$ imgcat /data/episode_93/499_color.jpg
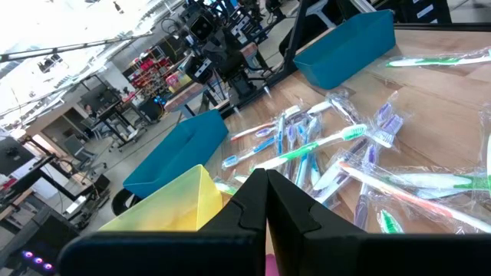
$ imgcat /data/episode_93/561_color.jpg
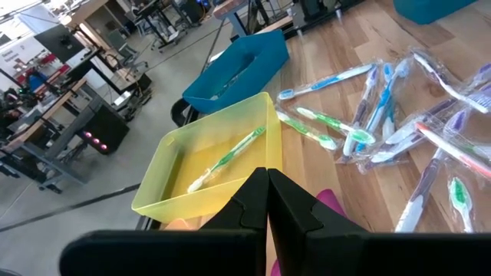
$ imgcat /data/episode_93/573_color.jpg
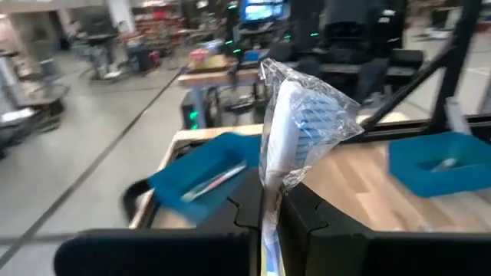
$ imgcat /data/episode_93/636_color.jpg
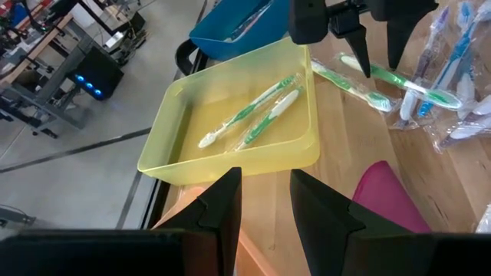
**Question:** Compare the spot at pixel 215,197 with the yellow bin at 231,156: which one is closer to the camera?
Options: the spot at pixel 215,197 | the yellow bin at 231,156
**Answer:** the spot at pixel 215,197

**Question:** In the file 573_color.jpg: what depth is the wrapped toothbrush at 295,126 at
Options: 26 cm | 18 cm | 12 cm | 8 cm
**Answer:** 8 cm

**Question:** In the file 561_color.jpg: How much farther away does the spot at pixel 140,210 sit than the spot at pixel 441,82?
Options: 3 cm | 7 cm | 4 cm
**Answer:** 7 cm

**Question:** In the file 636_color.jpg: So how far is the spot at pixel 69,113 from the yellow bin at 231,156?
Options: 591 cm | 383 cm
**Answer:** 383 cm

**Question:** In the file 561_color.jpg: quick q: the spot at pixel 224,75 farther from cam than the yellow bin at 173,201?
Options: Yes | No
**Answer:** Yes

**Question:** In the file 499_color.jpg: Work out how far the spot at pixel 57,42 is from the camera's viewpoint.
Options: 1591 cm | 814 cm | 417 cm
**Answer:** 417 cm

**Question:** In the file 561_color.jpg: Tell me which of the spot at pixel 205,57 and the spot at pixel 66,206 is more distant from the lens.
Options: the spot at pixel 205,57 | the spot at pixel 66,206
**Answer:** the spot at pixel 205,57

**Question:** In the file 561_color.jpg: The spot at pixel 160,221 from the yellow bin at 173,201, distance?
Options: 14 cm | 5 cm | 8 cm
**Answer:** 8 cm

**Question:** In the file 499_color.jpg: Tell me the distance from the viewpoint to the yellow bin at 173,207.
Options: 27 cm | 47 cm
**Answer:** 47 cm

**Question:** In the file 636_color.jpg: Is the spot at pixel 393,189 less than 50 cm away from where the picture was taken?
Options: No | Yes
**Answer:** Yes

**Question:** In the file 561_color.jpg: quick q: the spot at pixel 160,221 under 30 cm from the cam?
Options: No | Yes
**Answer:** No

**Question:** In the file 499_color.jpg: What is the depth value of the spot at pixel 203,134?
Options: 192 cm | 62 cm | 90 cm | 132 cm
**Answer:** 62 cm

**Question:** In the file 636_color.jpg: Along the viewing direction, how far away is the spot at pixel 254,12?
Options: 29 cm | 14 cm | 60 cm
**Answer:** 60 cm

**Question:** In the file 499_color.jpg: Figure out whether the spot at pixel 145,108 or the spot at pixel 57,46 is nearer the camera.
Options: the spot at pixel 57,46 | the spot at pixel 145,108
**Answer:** the spot at pixel 57,46

